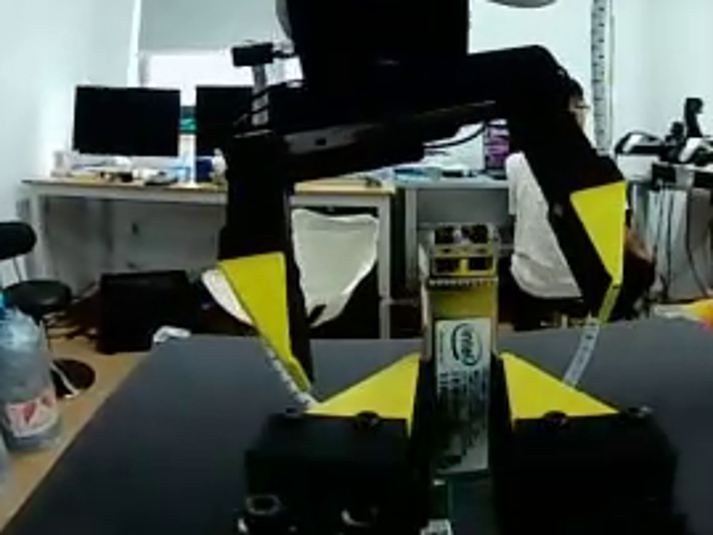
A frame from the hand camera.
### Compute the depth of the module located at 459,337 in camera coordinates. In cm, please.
10.8

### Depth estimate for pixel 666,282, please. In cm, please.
228.2

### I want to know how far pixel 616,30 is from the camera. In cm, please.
264.7

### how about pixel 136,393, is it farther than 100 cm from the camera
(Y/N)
N

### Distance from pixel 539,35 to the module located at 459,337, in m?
3.008

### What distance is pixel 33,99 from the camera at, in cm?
232.1

